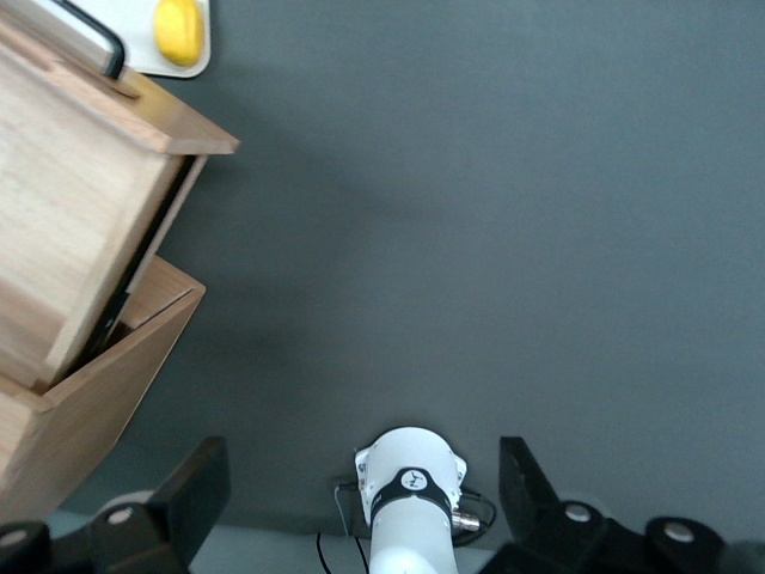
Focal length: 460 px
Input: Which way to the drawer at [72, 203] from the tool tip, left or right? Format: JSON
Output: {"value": "left"}
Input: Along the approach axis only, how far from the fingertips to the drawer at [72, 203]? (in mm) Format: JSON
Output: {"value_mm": 219}
